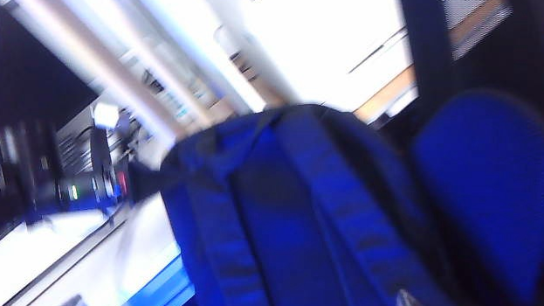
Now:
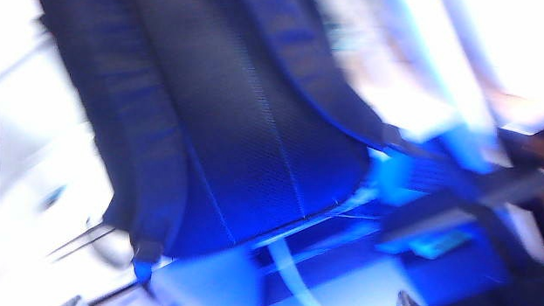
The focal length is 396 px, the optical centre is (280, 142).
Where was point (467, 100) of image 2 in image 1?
hidden
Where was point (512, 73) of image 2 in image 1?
hidden
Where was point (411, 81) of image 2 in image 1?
hidden
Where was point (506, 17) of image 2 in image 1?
[293, 68]
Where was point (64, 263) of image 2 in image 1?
out of view
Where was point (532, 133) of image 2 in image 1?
hidden
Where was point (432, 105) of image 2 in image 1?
hidden
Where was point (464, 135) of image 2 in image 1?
hidden
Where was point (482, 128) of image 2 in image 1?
hidden
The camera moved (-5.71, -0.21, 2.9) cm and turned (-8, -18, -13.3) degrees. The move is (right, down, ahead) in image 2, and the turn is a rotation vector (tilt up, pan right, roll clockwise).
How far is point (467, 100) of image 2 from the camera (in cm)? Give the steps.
Same point in image 1: hidden, so can't triangulate
Estimated depth ≈ 56.1 cm
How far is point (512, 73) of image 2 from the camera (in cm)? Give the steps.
Same point in image 1: hidden, so can't triangulate
Estimated depth ≈ 56.0 cm
